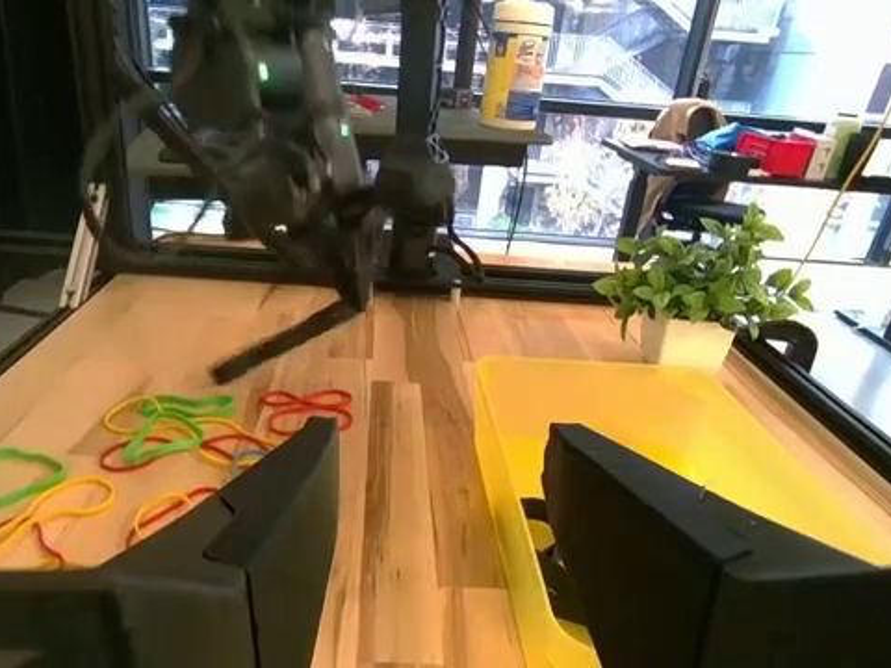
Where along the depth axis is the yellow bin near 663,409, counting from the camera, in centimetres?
around 47.5 centimeters
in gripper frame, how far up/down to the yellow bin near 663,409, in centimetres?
16.6 centimeters down
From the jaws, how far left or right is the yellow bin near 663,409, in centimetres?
20.5 centimeters to the right
